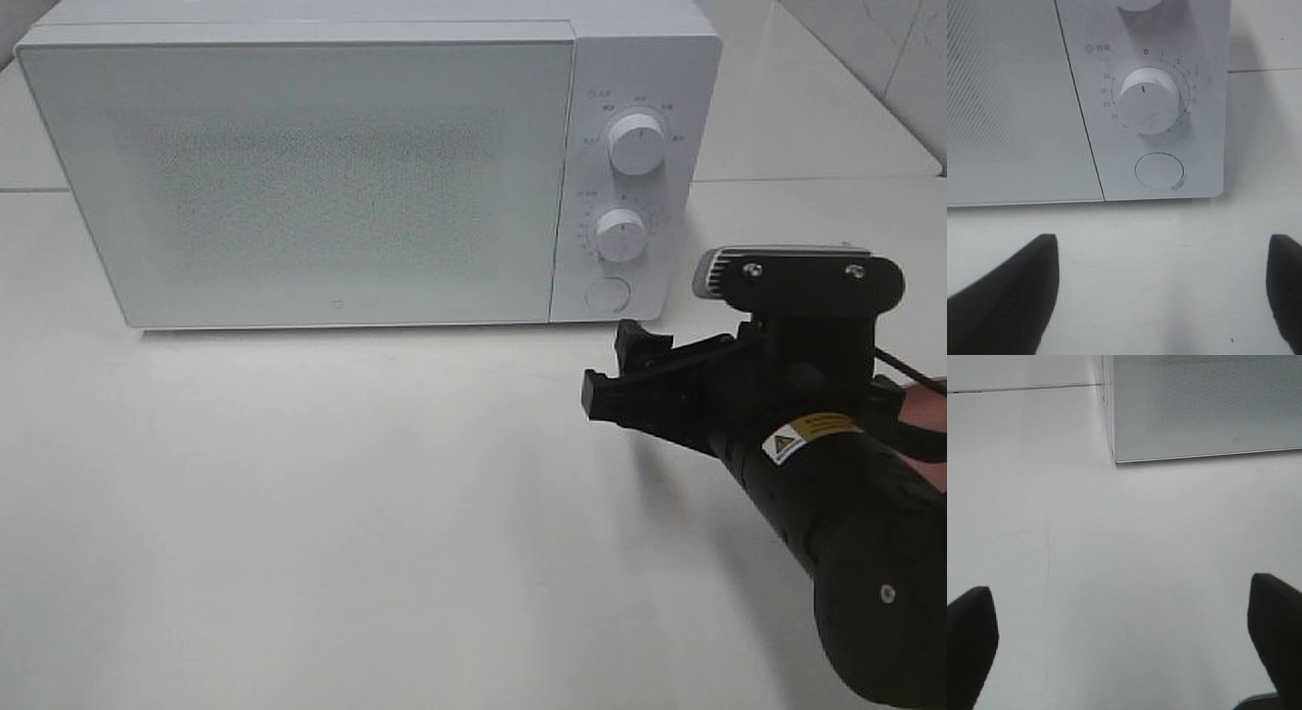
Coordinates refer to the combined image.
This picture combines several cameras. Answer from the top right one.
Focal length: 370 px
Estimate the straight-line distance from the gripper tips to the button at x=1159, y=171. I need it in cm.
15.0 cm

